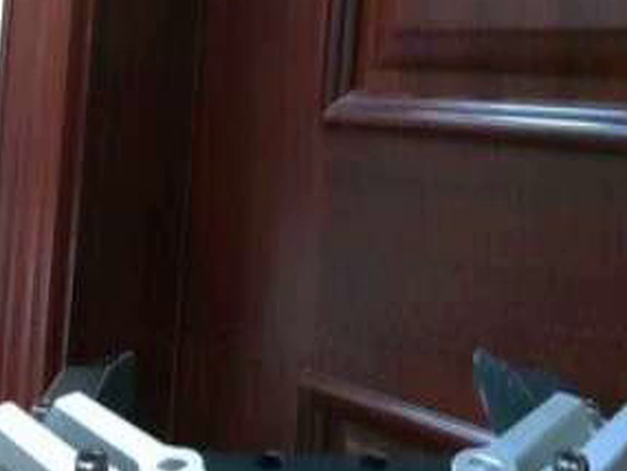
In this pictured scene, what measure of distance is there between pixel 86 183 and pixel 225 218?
0.10 m

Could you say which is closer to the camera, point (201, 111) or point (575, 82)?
point (575, 82)

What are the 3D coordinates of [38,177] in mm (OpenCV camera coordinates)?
(-177, -29, 450)

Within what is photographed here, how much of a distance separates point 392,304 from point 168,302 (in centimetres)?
17.2

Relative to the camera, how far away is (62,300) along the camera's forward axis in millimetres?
454

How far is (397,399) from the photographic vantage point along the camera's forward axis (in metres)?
0.43

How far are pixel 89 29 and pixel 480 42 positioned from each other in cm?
24.2

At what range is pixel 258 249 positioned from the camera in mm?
484

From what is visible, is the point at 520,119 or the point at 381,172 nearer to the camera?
the point at 520,119

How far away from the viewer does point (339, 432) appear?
0.45m

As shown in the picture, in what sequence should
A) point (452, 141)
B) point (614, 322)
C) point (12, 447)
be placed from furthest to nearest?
point (452, 141) > point (614, 322) > point (12, 447)

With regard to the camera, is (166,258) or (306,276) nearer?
(306,276)

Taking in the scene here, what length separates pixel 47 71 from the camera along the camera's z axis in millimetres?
446

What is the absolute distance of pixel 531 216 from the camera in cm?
38.6

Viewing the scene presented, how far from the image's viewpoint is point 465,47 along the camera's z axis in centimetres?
40.8

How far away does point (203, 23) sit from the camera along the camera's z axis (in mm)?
513

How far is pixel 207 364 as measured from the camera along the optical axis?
1.659 feet

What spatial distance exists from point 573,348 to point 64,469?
0.30 metres

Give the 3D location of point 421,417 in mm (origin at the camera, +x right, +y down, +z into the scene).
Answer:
(60, 75, 414)

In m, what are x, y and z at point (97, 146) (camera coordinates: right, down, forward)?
(-0.141, -0.044, 0.457)

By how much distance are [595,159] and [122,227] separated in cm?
29.3

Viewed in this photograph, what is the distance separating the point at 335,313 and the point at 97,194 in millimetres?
164

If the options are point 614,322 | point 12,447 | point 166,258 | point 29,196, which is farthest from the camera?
point 166,258
